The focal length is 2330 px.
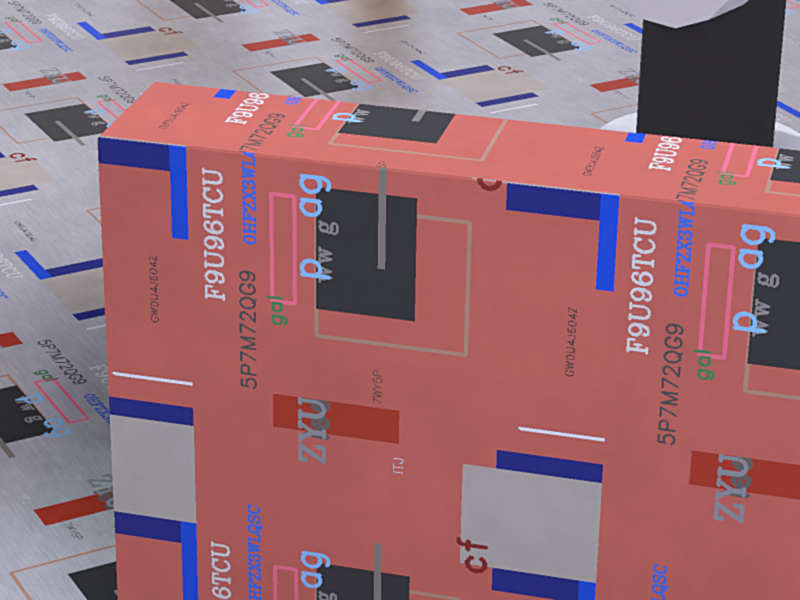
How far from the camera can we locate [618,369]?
2.618ft

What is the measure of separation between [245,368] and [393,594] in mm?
103

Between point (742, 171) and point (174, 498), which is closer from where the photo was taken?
point (742, 171)

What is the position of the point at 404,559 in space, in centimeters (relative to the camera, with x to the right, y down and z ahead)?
(0.2, 9.5, 85.3)

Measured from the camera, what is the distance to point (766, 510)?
0.807 m

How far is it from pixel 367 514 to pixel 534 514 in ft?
0.205

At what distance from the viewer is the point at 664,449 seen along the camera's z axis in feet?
2.646

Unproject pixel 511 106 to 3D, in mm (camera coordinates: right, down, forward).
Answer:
(68, -117, 1413)

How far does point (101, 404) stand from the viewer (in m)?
1.065

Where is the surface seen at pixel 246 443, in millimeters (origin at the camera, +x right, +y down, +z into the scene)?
(-56, 52, 849)

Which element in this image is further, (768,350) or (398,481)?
(398,481)

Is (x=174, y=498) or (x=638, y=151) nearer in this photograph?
(x=638, y=151)

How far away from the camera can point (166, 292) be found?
83.0 centimetres

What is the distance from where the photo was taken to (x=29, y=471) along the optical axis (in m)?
1.009

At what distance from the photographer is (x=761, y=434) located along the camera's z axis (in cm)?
79.5

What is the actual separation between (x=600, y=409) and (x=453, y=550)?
8.3 cm

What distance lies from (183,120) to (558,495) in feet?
0.616

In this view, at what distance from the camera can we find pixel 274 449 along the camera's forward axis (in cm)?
84.7

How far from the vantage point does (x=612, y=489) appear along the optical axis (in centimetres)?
81.8

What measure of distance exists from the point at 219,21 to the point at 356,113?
730 millimetres

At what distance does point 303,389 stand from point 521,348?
8.3cm
